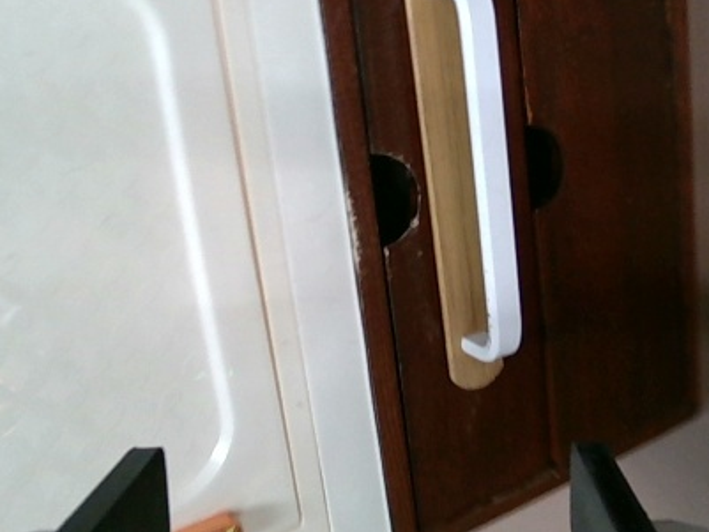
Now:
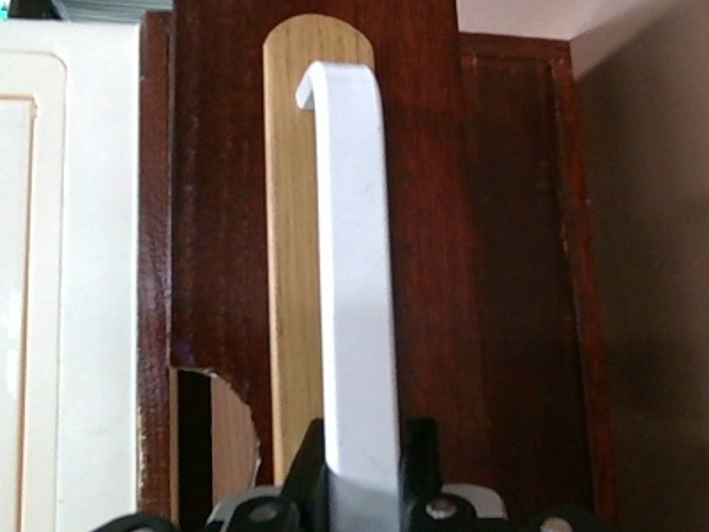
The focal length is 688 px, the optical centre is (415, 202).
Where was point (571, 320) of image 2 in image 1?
[670, 84]
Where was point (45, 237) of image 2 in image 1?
[236, 30]
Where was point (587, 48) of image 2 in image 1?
out of view
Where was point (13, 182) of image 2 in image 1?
out of view
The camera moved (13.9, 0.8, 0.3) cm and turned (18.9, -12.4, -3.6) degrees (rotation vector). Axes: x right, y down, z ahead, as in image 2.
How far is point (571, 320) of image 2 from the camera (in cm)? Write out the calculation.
Same point in image 1: (670, 84)
Lens distortion: small
Without the rotation = (670, 84) rotated by (-18.9, 12.4, 3.6) degrees = (859, 337)
Disparity in x = 859 - 571 = 288 px
Pixels from centre = 859 - 415 = 444 px
Depth = (focal length * move right - pixels from centre * move ahead) / disparity = (688 * 13.9 - 444 * 0.3) / 288 = (9563.2 - 133.2) / 288 = 9430 / 288 = 32.7 cm
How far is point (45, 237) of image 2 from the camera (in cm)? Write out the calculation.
Same point in image 1: (236, 30)
Lens distortion: small
Without the rotation = (236, 30) rotated by (-18.9, 12.4, 3.6) degrees = (396, 257)
Disparity in x = 396 - 45 = 351 px
Pixels from centre = 396 - 415 = -19 px
Depth = (focal length * move right - pixels from centre * move ahead) / disparity = (688 * 13.9 - (-19) * 0.3) / 351 = (9563.2 - (-5.7)) / 351 = 9568.9 / 351 = 27.3 cm
